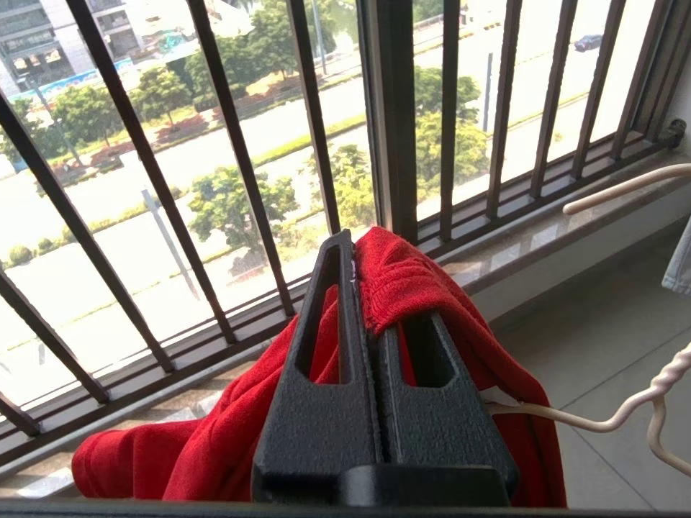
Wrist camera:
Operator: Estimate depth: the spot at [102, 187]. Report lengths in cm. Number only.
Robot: 66.1
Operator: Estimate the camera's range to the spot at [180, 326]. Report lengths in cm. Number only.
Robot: 91.8
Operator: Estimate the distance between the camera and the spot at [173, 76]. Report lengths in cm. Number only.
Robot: 63.0
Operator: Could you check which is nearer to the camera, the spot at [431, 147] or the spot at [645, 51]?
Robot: spot at [431, 147]
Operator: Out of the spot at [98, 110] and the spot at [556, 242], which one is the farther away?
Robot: spot at [556, 242]
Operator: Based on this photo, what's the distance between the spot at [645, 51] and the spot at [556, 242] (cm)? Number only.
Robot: 49.2
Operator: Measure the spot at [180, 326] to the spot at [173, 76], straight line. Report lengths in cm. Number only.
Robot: 49.2
